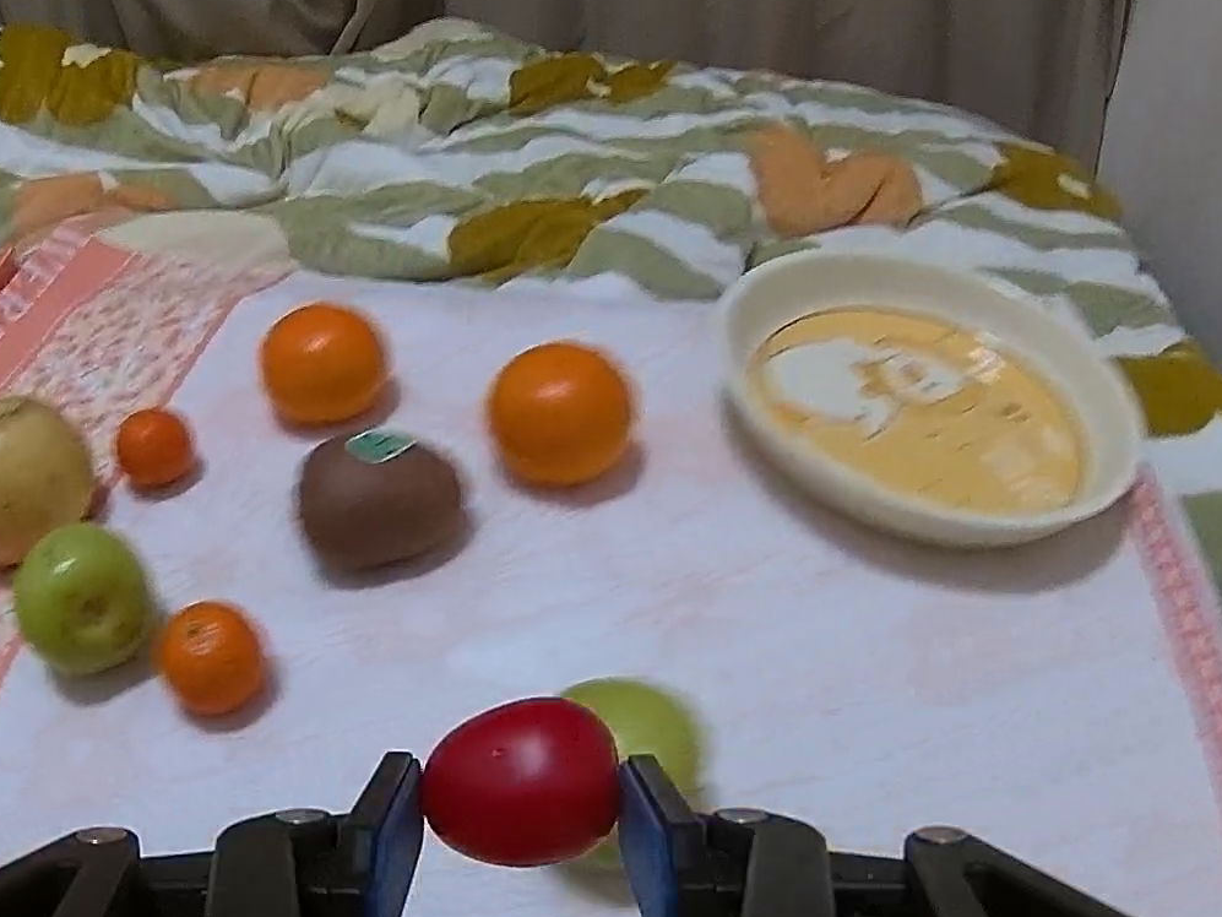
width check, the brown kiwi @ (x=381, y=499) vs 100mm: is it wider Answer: nope
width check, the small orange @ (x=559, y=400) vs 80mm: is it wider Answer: nope
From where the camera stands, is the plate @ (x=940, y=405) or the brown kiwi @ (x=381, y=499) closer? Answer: brown kiwi
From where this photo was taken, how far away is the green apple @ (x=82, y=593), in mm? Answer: 286
